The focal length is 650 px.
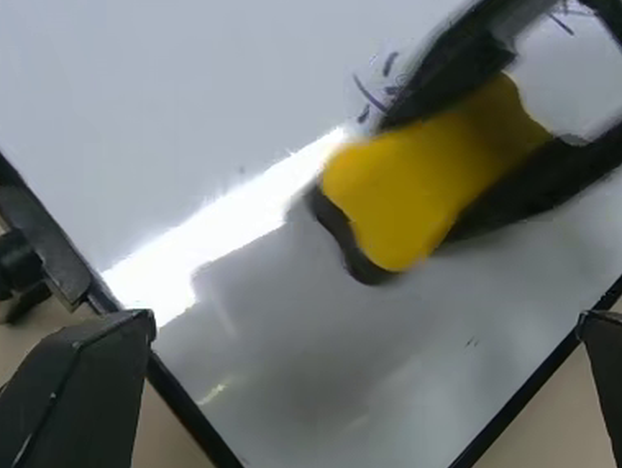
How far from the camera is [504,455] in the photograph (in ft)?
0.574

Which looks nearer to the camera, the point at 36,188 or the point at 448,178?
the point at 36,188

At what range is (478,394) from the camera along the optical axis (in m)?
0.171

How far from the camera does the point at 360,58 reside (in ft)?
0.633

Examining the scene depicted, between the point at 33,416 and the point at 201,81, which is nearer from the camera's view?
the point at 33,416

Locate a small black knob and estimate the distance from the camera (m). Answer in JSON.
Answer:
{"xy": [4, 270], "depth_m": 0.135}

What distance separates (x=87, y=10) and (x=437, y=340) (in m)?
0.124

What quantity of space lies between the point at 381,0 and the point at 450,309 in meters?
0.097

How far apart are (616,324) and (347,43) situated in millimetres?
124

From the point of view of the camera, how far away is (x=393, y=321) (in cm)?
17.0

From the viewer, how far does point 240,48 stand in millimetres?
179

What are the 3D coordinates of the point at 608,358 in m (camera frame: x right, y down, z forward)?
(0.046, 0.019, 0.098)

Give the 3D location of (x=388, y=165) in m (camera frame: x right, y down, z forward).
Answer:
(0.021, -0.018, 0.174)

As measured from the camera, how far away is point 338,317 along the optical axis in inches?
6.52

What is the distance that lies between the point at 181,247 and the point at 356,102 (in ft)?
0.222

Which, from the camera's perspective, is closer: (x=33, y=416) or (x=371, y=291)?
(x=33, y=416)

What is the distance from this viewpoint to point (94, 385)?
78mm

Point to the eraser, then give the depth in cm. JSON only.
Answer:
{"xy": [430, 176], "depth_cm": 17.4}

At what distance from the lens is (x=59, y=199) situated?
150 mm
